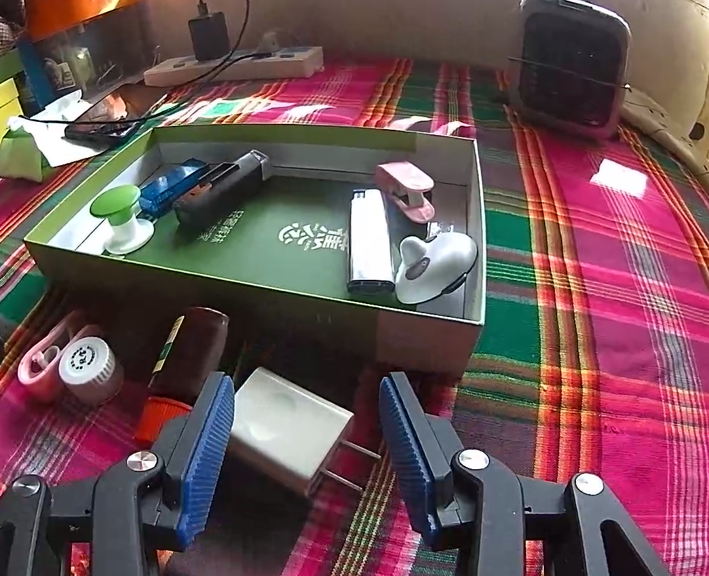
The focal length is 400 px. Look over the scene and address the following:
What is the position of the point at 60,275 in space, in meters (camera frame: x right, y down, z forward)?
(-0.167, -0.007, 0.186)

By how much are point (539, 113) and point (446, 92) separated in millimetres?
114

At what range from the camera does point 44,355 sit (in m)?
0.15

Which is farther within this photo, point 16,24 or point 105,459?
point 16,24

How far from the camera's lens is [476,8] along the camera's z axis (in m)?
0.43

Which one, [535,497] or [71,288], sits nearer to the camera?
[535,497]

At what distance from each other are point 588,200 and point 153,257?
0.975 feet

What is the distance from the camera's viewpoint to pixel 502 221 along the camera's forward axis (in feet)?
0.78

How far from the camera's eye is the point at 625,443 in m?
0.14

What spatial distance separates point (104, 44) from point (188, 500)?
28.88 inches

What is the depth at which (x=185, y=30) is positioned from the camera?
21.96 inches

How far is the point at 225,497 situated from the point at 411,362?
8.9 centimetres

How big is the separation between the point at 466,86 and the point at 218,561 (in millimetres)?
493

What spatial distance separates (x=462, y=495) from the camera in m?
0.07

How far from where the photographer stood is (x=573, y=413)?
0.484 ft

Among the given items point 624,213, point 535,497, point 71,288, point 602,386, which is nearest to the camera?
point 535,497

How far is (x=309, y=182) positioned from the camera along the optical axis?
0.862ft

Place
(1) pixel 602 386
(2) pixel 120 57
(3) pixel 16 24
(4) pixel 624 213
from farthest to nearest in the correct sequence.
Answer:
(2) pixel 120 57 > (3) pixel 16 24 > (4) pixel 624 213 > (1) pixel 602 386

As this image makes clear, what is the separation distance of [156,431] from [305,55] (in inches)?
18.66

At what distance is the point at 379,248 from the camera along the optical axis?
0.20 meters

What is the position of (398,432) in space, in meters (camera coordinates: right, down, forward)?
(0.012, 0.037, 0.099)

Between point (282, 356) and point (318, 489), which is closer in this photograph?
point (318, 489)

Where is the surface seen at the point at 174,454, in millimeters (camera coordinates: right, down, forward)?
(-38, 37, 77)
